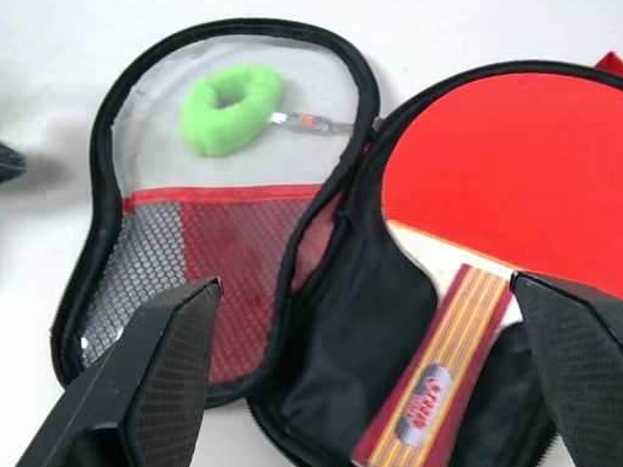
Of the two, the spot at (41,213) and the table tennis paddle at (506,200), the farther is the spot at (41,213).
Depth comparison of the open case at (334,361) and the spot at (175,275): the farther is the spot at (175,275).
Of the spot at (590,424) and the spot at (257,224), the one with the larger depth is the spot at (257,224).
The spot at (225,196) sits 27 centimetres from the camera.
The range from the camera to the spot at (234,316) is 23 centimetres.
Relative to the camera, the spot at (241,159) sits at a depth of 28 centimetres.
